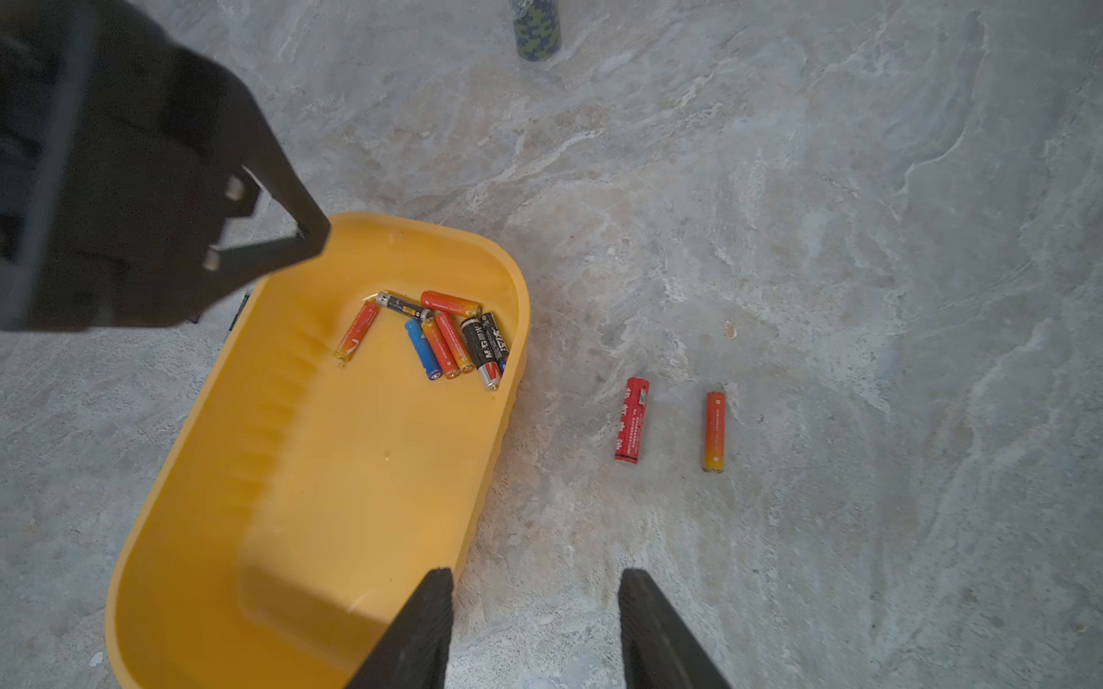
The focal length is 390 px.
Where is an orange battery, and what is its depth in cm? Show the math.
Location: (434, 300)
Edges: (421, 297), (480, 312)
Span in the image = sqrt((480 - 421)^2 + (312 - 297)^2) = 61 px
Real span: about 4.5 cm
Depth = focal length * real span / span in the image = 390 * 4.5 / 61 = 28.8 cm
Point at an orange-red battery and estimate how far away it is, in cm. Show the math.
Location: (354, 336)
Edges: (340, 359), (374, 302)
Span in the image = sqrt((374 - 340)^2 + (359 - 302)^2) = 66 px
Real span: about 4.5 cm
Depth = focal length * real span / span in the image = 390 * 4.5 / 66 = 26.6 cm
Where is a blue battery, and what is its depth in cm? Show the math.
Location: (415, 333)
Edges: (409, 319), (437, 378)
Span in the image = sqrt((437 - 409)^2 + (378 - 319)^2) = 65 px
Real span: about 4.4 cm
Depth = focal length * real span / span in the image = 390 * 4.4 / 65 = 26.4 cm
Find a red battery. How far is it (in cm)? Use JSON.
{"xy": [633, 407], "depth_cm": 23.2}
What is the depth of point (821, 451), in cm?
22.3
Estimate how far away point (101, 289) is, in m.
0.091
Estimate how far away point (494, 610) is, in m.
0.223
